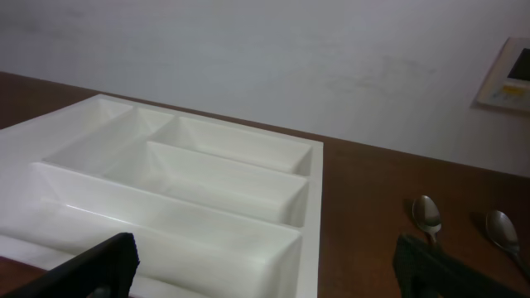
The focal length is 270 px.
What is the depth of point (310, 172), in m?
0.377
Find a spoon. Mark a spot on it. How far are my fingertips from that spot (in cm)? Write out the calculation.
Where the fingertips would meet: at (262, 246), depth: about 9.5 cm
Spoon: at (426, 214), depth: about 38.7 cm
Ahead = object depth - fingertip depth = 38.7 - 9.5 = 29.2 cm
Right of the fingertips: about 23.7 cm
Down from the fingertips: about 6.2 cm
Straight-line distance = sqrt(ahead^2 + right^2 + down^2) = sqrt(29.2^2 + 23.7^2 + 6.2^2) = 38.1 cm
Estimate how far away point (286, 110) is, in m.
0.610
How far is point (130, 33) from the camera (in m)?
0.587
